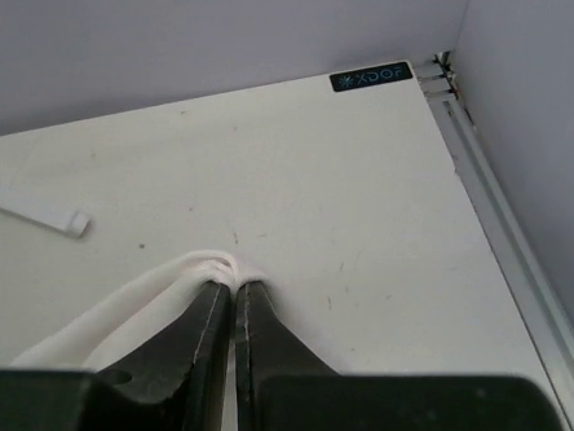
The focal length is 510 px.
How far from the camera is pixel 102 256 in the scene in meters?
0.589

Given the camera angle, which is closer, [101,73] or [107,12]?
[107,12]

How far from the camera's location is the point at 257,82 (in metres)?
0.713

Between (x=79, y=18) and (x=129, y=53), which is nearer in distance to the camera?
(x=79, y=18)

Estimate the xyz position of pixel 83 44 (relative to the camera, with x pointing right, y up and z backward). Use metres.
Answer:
(-0.251, 0.210, -0.611)

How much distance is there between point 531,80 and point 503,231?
0.169m

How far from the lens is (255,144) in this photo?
662mm

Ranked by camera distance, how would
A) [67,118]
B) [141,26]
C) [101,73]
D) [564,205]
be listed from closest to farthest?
[564,205] → [141,26] → [101,73] → [67,118]

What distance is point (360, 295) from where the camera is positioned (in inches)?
21.68

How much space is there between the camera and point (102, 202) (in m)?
0.627

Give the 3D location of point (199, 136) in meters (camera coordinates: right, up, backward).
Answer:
(-0.117, 0.105, -0.673)

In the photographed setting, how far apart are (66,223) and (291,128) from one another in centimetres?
30.7

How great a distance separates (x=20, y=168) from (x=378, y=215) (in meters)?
0.474

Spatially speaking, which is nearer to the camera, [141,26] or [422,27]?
[141,26]

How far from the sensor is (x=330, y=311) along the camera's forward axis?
0.543 meters

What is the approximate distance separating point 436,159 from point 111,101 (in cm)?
44.0

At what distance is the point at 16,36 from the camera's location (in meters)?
0.584

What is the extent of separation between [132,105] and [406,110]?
0.376m

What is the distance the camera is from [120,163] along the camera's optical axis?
65.7 cm

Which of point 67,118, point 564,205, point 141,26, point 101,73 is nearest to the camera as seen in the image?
point 564,205

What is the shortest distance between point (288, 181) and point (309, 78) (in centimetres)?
17.6

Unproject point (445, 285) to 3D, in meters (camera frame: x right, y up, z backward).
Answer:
(0.169, -0.075, -0.552)

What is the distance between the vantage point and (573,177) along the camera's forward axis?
1.712 ft
